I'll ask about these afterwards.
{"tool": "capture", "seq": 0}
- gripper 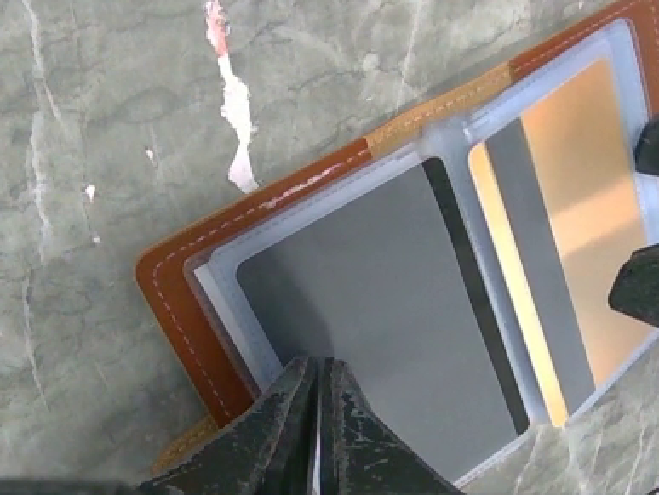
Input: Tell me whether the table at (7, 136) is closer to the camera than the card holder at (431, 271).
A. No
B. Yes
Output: B. Yes
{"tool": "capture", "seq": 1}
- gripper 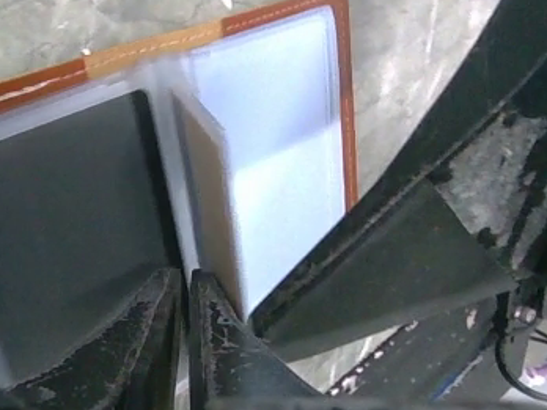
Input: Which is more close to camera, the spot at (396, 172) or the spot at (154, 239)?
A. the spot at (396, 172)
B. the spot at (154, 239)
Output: A. the spot at (396, 172)
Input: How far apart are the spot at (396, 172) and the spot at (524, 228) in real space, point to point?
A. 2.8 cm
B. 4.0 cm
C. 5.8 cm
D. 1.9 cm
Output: B. 4.0 cm
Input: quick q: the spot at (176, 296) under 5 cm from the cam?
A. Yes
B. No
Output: B. No
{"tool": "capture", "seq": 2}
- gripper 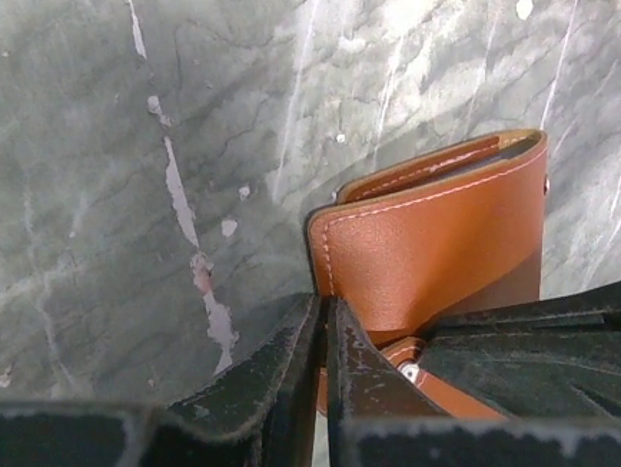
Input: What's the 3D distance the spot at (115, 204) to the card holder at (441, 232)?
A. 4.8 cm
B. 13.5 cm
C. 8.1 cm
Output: C. 8.1 cm
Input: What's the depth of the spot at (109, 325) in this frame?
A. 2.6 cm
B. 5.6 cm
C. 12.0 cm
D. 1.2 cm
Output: C. 12.0 cm
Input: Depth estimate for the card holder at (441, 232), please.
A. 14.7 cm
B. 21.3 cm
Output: A. 14.7 cm
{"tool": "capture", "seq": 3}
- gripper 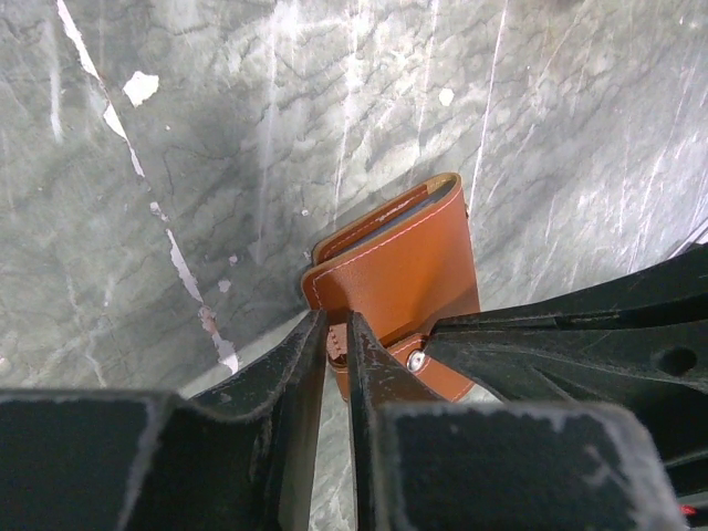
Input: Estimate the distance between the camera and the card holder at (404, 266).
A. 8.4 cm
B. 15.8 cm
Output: B. 15.8 cm
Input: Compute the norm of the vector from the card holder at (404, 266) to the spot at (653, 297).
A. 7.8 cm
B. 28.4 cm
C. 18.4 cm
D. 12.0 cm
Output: A. 7.8 cm
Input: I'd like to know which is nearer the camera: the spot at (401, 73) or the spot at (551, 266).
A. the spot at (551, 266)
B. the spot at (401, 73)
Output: B. the spot at (401, 73)
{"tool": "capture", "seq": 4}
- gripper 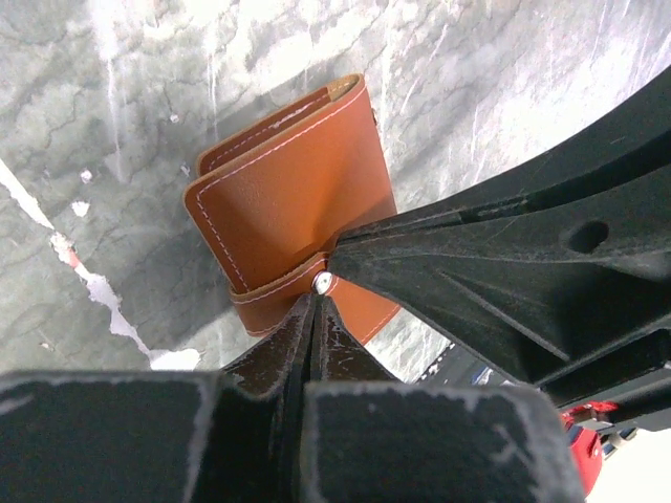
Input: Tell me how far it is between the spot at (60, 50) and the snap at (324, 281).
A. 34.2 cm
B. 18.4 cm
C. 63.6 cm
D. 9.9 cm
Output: D. 9.9 cm
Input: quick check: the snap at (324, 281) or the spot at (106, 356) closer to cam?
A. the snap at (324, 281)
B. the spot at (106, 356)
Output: B. the spot at (106, 356)
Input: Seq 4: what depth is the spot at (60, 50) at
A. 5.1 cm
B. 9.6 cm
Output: B. 9.6 cm
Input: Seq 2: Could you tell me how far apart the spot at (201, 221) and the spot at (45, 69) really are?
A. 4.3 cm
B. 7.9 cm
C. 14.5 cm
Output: A. 4.3 cm
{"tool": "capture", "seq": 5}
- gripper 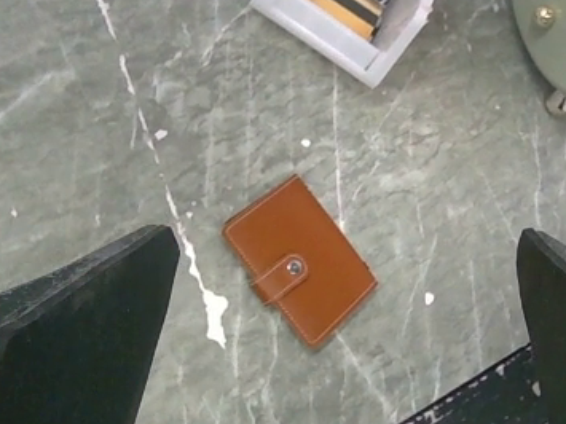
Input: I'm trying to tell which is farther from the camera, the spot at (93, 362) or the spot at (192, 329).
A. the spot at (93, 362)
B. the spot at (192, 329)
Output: B. the spot at (192, 329)
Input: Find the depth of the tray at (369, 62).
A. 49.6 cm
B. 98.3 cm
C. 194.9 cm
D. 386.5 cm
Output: A. 49.6 cm
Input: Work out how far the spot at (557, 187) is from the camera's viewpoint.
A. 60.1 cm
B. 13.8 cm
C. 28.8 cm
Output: A. 60.1 cm
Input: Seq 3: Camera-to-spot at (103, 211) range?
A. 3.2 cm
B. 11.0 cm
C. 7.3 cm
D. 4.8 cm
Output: B. 11.0 cm
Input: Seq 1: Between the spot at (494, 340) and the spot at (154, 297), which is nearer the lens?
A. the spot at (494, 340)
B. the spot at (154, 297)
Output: B. the spot at (154, 297)
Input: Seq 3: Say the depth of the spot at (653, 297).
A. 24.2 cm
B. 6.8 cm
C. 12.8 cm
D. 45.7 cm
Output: C. 12.8 cm
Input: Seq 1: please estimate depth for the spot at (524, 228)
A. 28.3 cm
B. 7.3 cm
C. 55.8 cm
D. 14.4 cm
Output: D. 14.4 cm
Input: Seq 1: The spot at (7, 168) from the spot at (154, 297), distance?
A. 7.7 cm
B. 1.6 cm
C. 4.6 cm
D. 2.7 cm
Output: C. 4.6 cm
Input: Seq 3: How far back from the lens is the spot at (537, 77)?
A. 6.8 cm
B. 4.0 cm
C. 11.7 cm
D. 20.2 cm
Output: D. 20.2 cm
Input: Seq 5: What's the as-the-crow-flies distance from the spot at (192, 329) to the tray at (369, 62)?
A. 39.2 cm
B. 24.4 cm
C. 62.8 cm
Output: B. 24.4 cm
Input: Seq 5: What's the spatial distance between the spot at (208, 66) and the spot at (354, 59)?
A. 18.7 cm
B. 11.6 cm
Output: B. 11.6 cm
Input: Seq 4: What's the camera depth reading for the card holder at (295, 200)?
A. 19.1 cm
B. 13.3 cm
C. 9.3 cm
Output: B. 13.3 cm
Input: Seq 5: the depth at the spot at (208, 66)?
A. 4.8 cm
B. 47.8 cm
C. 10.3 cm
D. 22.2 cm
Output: B. 47.8 cm
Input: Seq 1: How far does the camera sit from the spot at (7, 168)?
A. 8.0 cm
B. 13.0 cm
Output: B. 13.0 cm
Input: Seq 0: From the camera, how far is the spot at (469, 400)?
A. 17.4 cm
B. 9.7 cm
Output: A. 17.4 cm
